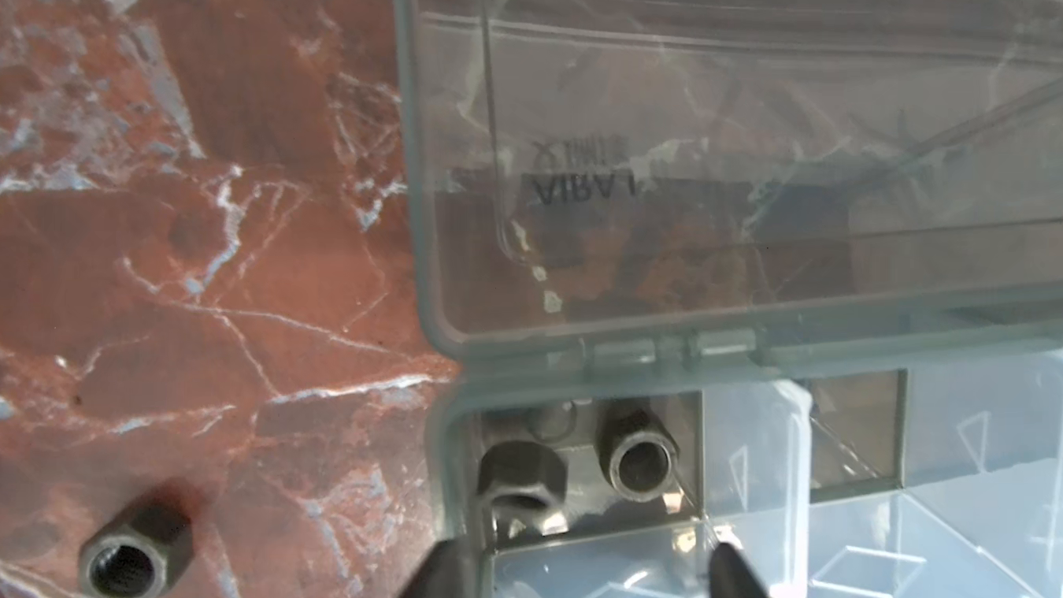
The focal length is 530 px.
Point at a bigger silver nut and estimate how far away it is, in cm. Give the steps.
Position in the image: (135, 555)
Edges: (108, 523), (166, 591)
Apparent size = sqrt((166 - 108)^2 + (591 - 523)^2) = 89 px
True size: about 2.2 cm
Distance from the camera = focal length * true size / apparent size = 530 * 2.2 / 89 = 13.1 cm
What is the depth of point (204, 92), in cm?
13.2
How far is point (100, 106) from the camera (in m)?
0.129
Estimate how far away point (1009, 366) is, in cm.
13.9
